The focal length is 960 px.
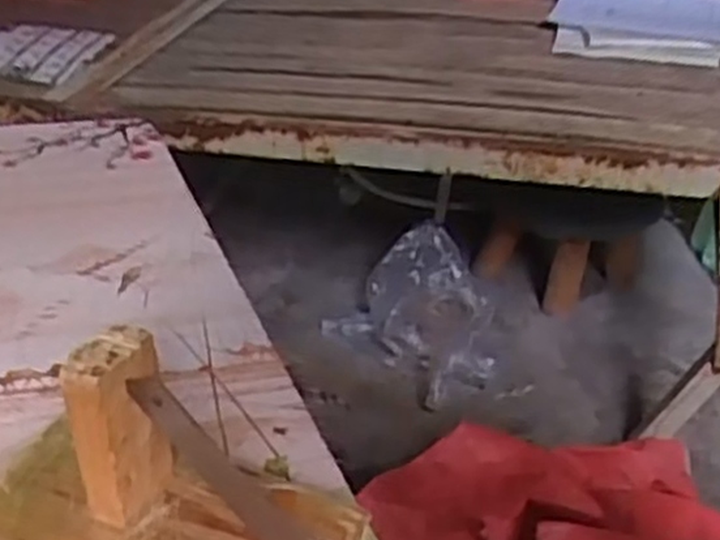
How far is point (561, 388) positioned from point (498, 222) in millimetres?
282

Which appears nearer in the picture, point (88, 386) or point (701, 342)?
point (88, 386)

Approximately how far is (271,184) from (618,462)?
29.09 inches

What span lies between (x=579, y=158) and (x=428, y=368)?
0.38 m

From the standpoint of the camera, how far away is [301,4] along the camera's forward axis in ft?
4.27

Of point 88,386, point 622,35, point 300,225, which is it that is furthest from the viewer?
point 300,225

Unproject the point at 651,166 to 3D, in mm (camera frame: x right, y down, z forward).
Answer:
(266, -93, 923)

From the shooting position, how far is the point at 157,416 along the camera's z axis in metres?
0.35

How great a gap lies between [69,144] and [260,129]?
12.21 inches

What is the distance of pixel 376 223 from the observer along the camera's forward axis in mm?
1517

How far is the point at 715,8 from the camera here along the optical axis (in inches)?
44.95

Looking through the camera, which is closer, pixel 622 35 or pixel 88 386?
pixel 88 386

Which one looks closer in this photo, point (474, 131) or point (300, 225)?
point (474, 131)

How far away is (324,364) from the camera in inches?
48.38

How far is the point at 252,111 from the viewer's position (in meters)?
1.05

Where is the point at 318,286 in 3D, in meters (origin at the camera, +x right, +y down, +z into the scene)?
(-0.061, 0.025, 1.369)

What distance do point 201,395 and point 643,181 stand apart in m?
0.59

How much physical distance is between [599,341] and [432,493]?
1.558ft

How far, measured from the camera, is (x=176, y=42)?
1222 millimetres

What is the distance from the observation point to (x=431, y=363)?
1224mm

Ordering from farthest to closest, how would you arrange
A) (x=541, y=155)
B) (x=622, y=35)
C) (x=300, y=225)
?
(x=300, y=225) > (x=622, y=35) > (x=541, y=155)

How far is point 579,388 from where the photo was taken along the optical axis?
4.012 feet

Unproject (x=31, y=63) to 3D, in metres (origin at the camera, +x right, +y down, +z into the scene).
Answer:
(-0.427, -0.267, 1.232)
